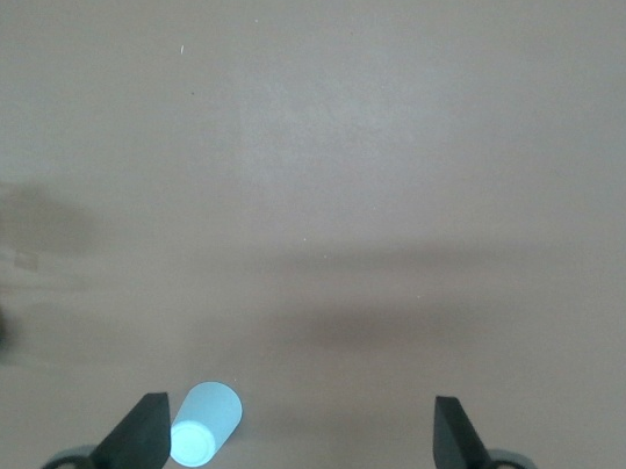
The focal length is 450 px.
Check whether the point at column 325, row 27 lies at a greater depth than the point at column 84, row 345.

no

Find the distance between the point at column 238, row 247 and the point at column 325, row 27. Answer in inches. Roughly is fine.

11 inches

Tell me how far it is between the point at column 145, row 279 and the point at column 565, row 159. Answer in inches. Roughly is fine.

21 inches

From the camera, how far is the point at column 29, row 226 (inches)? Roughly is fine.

23 inches

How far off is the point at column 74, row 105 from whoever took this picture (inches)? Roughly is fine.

22 inches

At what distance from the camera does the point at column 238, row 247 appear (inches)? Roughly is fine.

22 inches

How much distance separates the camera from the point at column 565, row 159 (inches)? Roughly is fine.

20 inches

